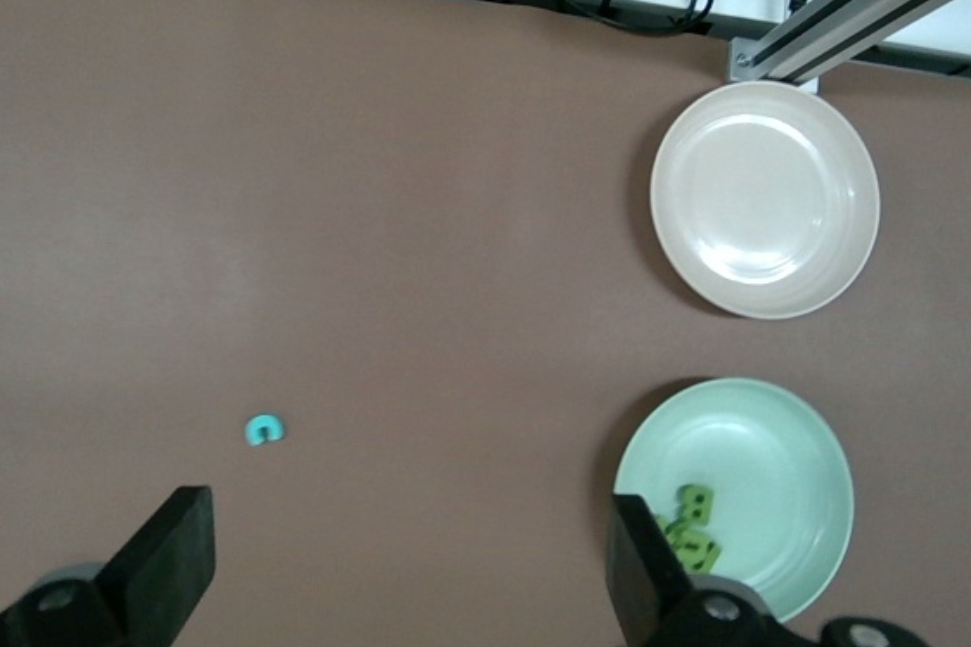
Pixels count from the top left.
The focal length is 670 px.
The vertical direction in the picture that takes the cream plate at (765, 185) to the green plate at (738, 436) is down.
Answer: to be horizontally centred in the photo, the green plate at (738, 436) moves left.
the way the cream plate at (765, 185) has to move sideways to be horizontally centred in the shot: left.
